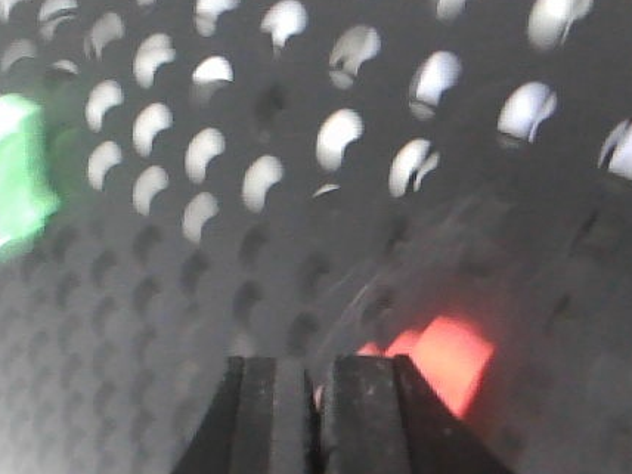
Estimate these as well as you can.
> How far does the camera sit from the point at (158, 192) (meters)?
It's 0.184 m away.
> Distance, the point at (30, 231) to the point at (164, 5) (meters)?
I'd say 0.080 m.
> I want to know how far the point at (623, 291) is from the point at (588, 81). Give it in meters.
approx 0.038 m
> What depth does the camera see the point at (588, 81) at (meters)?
It's about 0.122 m away.
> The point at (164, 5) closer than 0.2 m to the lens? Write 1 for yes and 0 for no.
1
